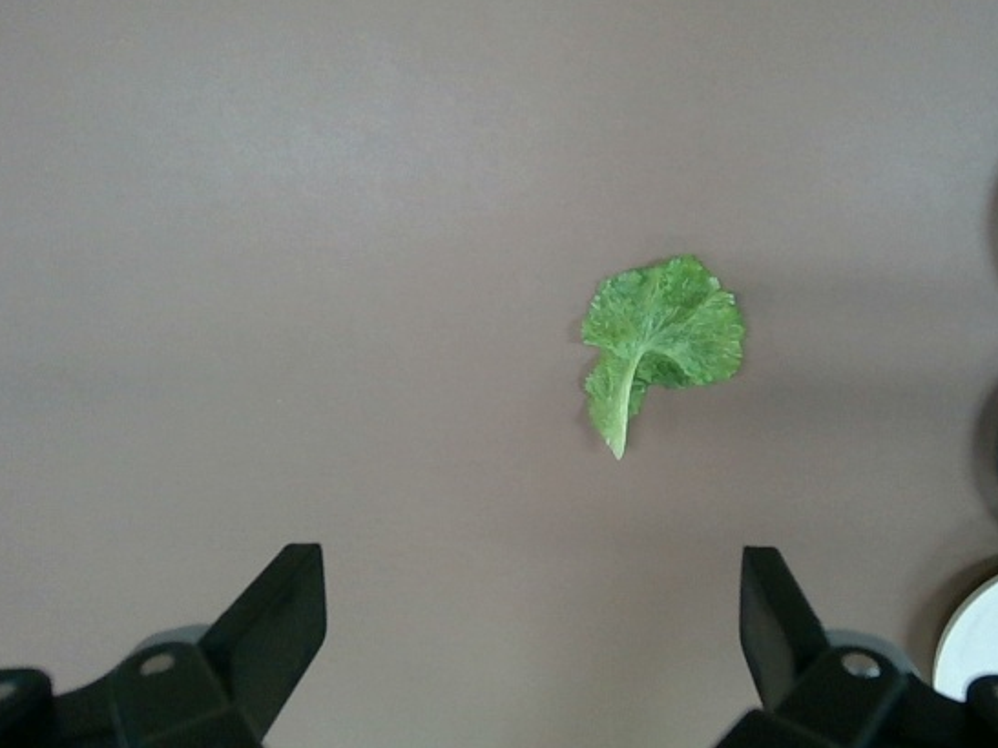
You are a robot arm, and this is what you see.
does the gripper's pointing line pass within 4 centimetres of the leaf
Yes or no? No.
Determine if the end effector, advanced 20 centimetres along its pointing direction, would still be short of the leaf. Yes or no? Yes.
